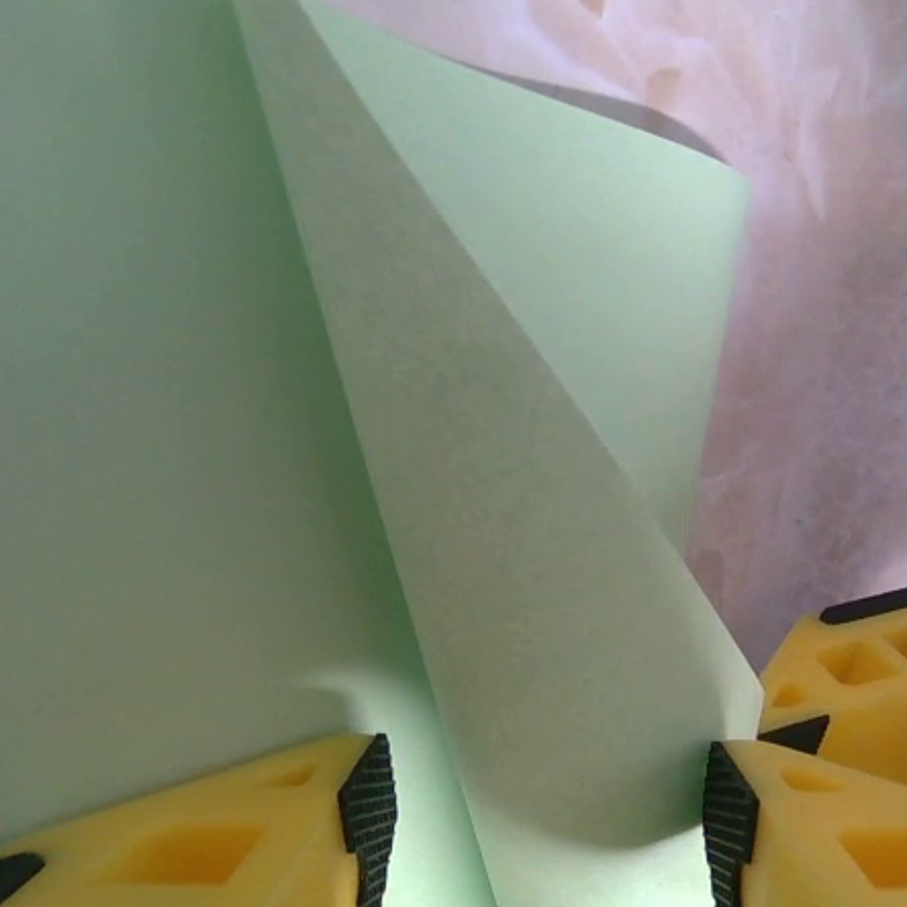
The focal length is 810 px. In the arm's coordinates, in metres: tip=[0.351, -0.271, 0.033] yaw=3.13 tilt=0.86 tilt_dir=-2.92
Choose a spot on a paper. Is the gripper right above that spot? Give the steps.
Paper: at (199, 609)
Going straight down, the gripper lands at: (518, 758)
Offset right in the image ≈ -0.030 m
Offset up in the image ≈ 0.026 m
Image right, in the arm's axes = (cos(yaw), sin(yaw)) = (cos(3.13), sin(3.13)) = (-1.000, 0.012)
Image up, in the arm's axes = (-sin(yaw), cos(yaw)) = (-0.012, -1.000)
Move = offset right · image right + offset up · image up = -0.030 · (-1.000, 0.012) + 0.026 · (-0.012, -1.000) = (0.030, -0.026) m
New position = tip + move = (0.351, -0.271) + (0.030, -0.026) = (0.381, -0.297) m
Length of the move = √(0.030² + (-0.026)²) = 0.040 m
Lined up (within 0.02 m)? 0.040 ≥ 0.02, so no
